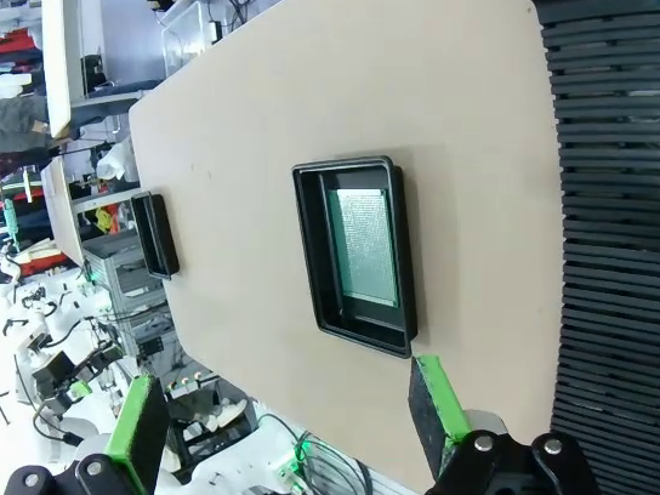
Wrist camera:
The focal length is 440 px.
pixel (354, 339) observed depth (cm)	46.1
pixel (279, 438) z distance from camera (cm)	98.8
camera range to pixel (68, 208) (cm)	194.3
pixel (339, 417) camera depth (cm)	57.4
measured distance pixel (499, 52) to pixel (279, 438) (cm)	95.7
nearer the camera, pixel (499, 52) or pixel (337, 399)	pixel (499, 52)
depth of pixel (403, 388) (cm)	46.3
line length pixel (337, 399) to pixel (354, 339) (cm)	14.6
